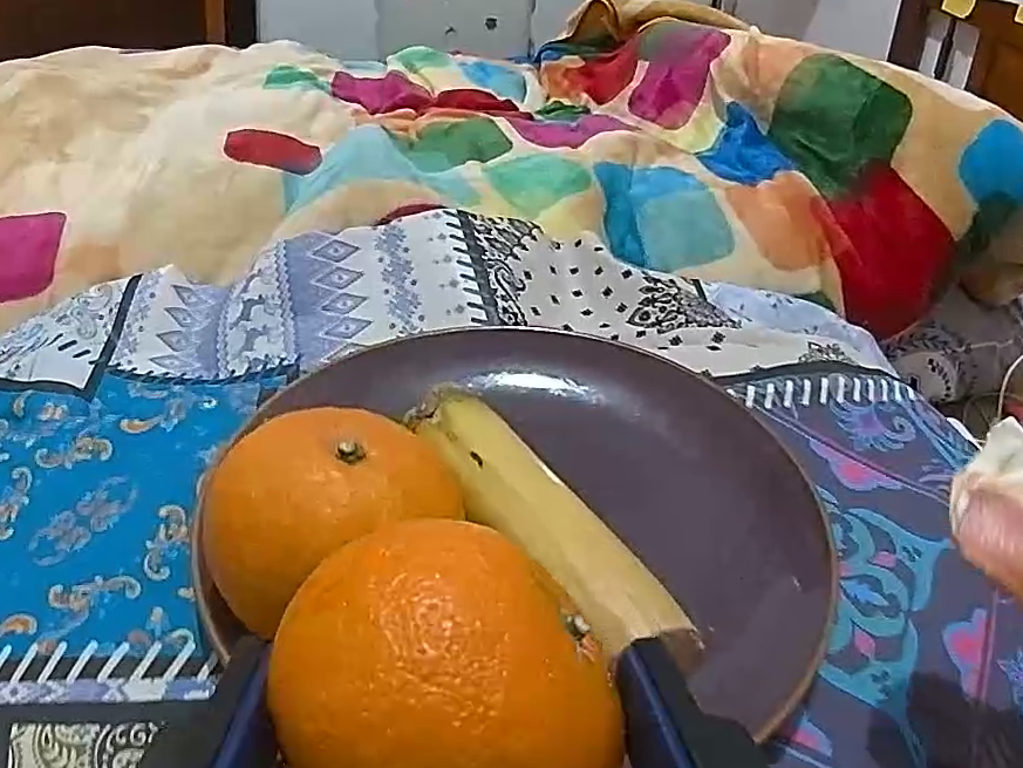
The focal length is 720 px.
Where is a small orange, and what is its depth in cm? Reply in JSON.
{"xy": [312, 478], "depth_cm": 16.4}
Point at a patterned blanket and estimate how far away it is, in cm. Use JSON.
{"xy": [45, 165], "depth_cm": 49.3}
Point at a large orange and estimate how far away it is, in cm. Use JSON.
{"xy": [442, 706], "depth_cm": 9.0}
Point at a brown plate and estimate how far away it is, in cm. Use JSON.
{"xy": [676, 468], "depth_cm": 24.6}
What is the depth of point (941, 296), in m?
0.541
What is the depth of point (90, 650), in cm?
18.7
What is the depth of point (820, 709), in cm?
18.3
